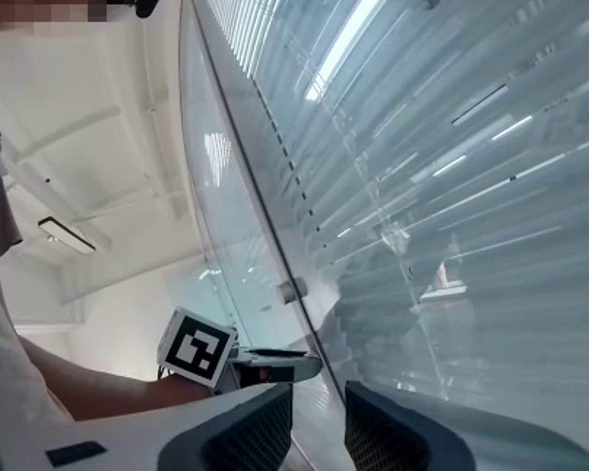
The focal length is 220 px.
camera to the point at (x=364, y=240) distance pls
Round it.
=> about 20 cm
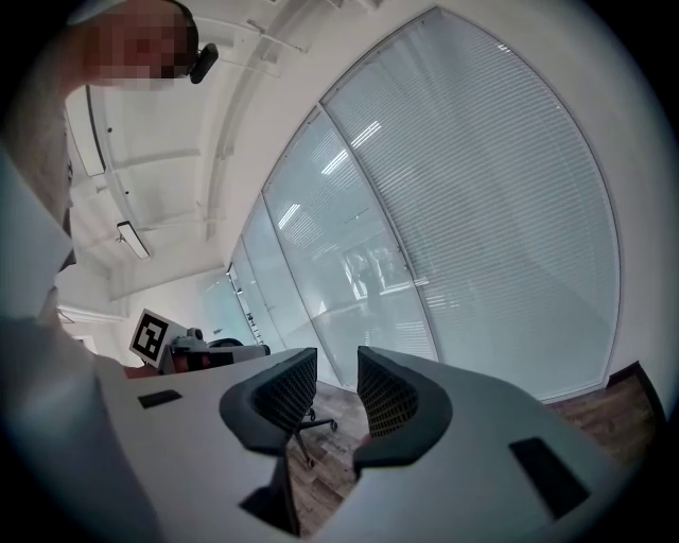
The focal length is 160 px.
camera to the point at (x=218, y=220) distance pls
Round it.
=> about 315 cm
